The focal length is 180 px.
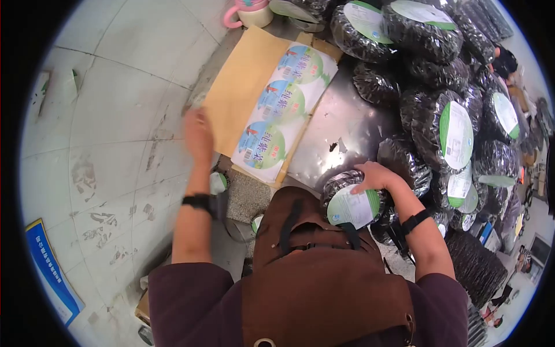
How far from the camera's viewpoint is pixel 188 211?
31.2 cm

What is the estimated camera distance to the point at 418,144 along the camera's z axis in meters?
0.317

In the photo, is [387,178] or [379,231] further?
[379,231]

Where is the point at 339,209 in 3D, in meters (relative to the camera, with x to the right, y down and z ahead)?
(0.138, 0.098, 0.470)

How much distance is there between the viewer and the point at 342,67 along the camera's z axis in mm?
485

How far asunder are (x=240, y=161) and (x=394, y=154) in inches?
17.22

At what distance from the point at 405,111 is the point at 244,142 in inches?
18.85

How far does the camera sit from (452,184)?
1.138 feet

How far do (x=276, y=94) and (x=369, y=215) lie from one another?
17.65 inches

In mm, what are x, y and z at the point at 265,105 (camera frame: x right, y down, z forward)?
(-70, -200, 492)

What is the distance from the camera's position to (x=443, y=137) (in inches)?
10.18

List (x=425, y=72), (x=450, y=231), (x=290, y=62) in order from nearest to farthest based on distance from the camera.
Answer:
1. (x=425, y=72)
2. (x=290, y=62)
3. (x=450, y=231)

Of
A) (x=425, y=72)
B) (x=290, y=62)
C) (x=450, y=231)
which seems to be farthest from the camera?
(x=450, y=231)

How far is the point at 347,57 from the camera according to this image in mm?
473

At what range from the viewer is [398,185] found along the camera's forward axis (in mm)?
339

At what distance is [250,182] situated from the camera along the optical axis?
126.6 cm

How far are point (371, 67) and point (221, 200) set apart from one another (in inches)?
21.29

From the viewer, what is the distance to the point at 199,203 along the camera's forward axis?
1.087 feet

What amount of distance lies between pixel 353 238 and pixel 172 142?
71.7 cm

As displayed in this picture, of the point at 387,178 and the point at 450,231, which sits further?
the point at 450,231

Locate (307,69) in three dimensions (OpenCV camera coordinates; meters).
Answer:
(0.054, -0.315, 0.468)

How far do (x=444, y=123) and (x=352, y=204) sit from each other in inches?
12.55

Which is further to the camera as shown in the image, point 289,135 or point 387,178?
point 289,135
